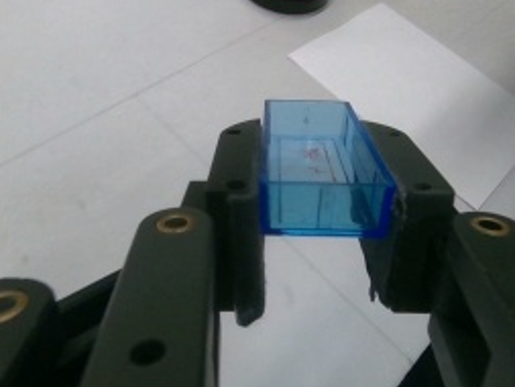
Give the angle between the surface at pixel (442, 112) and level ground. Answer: 0 deg
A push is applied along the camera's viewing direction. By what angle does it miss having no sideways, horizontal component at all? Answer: 32 deg
